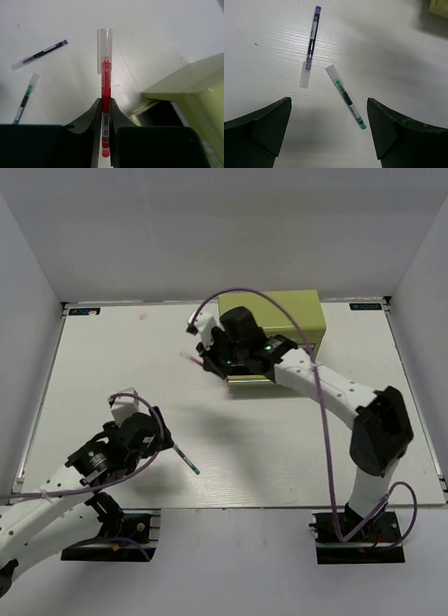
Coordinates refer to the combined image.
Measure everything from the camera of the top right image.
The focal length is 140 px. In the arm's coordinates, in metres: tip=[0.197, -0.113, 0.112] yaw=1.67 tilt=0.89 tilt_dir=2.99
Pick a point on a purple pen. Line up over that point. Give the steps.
Purple pen: at (312, 45)
Spot straight below the gripper: (314, 92)
Gap right in the picture: about -0.005 m
Gap up in the picture: about 0.083 m
Picture right, in the arm's axes = (cos(yaw), sin(yaw)) = (cos(1.67), sin(1.67)) = (-0.099, 0.995)
Picture up, in the arm's axes = (-sin(yaw), cos(yaw)) = (-0.995, -0.099)
Move = gap right * picture right + gap up * picture up = -0.005 * (-0.099, 0.995) + 0.083 * (-0.995, -0.099) = (-0.082, -0.013) m
Goal = tip + move = (0.197, -0.113) + (-0.082, -0.013) = (0.115, -0.126) m
Distance to move = sqrt((-0.082)^2 + (-0.013)^2) = 0.083 m
Lined up already (within 0.02 m)? 0.083 >= 0.02, so no
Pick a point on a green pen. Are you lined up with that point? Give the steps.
Green pen: at (346, 96)
Spot straight below the gripper: (314, 92)
Gap right in the picture: about 0.059 m
Gap up in the picture: about -0.008 m
Picture right, in the arm's axes = (cos(yaw), sin(yaw)) = (cos(1.67), sin(1.67)) = (-0.099, 0.995)
Picture up, in the arm's axes = (-sin(yaw), cos(yaw)) = (-0.995, -0.099)
Move = gap right * picture right + gap up * picture up = 0.059 * (-0.099, 0.995) + (-0.008) * (-0.995, -0.099) = (0.002, 0.059) m
Goal = tip + move = (0.197, -0.113) + (0.002, 0.059) = (0.199, -0.054) m
Distance to move = sqrt(0.002^2 + 0.059^2) = 0.059 m
Lined up (within 0.02 m)? 0.059 >= 0.02, so no
